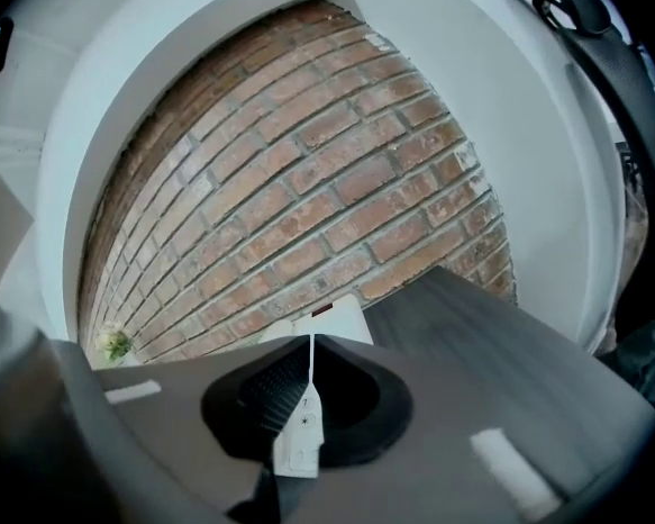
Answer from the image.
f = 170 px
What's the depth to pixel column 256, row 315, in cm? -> 35.5 centimeters
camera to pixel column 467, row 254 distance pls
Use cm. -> 31.1 centimeters
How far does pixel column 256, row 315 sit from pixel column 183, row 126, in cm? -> 48.4 centimeters
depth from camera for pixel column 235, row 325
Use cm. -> 36.5 centimeters
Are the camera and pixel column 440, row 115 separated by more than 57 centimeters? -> No
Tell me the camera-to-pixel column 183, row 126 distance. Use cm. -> 24.6 centimeters
